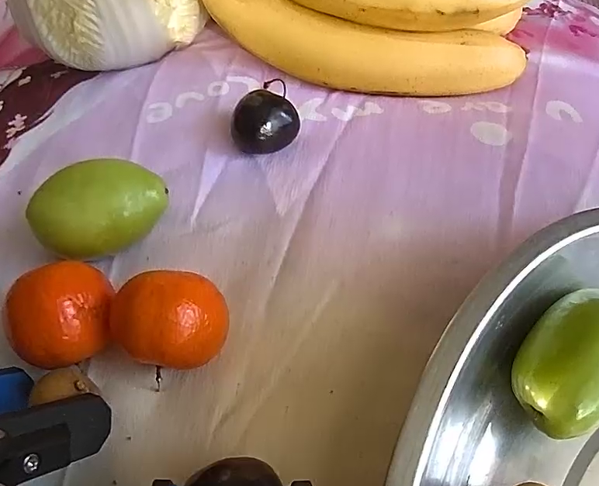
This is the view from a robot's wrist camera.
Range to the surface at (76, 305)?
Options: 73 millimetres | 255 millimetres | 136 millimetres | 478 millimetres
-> 136 millimetres
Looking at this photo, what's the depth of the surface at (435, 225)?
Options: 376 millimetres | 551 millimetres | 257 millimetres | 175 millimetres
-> 175 millimetres
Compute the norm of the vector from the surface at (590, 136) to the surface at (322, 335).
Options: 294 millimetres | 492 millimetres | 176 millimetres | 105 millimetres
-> 176 millimetres
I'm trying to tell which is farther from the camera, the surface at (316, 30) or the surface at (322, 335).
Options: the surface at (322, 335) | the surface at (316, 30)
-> the surface at (316, 30)
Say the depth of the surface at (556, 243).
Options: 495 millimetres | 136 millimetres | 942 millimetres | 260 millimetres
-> 136 millimetres
